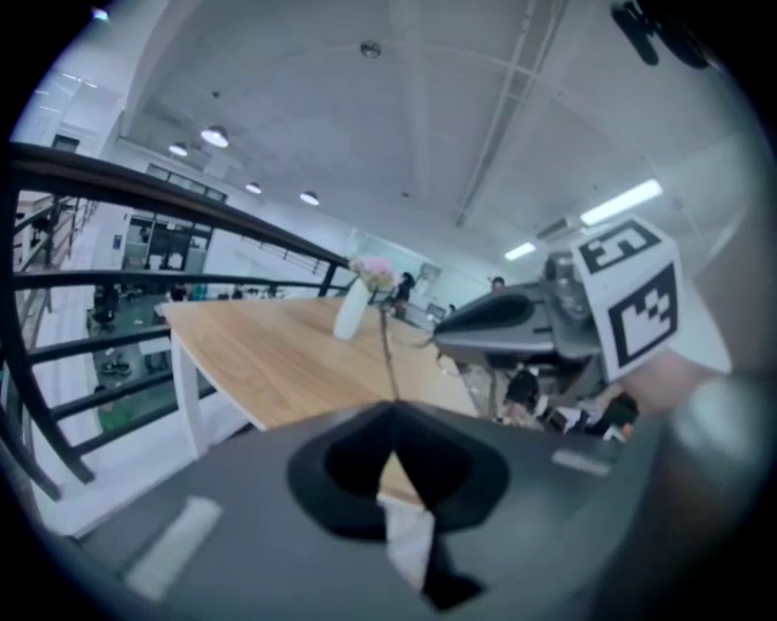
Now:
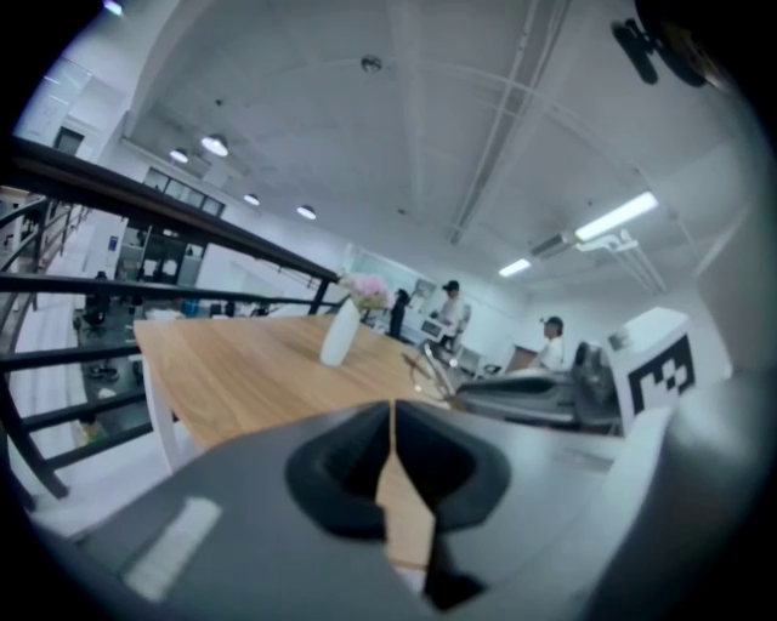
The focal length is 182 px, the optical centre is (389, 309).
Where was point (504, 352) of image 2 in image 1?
hidden
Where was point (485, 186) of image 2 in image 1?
[489, 168]
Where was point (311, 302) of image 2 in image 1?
[320, 285]
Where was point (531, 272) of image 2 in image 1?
[536, 255]
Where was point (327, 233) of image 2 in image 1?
[331, 219]
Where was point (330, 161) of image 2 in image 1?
[332, 146]
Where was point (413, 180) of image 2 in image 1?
[416, 163]
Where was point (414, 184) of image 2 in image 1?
[418, 168]
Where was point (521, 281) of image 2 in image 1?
[526, 265]
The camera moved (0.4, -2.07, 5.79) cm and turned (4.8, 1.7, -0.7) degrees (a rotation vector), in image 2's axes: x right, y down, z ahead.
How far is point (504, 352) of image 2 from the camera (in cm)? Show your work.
In image 1: hidden, so can't triangulate
Depth ≈ 496.9 cm
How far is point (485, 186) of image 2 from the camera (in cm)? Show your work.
In image 1: (489, 168)
Lens distortion: too large to triangulate
Depth ≈ 246.9 cm
